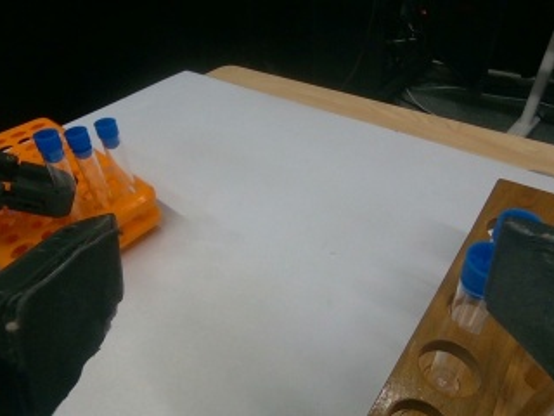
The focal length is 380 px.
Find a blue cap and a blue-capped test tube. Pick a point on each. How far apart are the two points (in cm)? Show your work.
Blue cap: at (476, 260), depth ≈ 13.5 cm
Blue-capped test tube: at (77, 134), depth ≈ 26.4 cm
Difference in the image plane ≈ 22.0 cm
Depth difference = 26.4 − 13.5 = 12.9 cm
Distance = √(difference in the image plane² + depth difference²) = √(22.0² + 12.9²) = 25.5 cm
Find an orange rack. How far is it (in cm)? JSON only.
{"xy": [11, 229], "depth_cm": 29.4}
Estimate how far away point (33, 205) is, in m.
0.261
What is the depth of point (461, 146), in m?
0.439
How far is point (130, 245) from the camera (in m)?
0.339
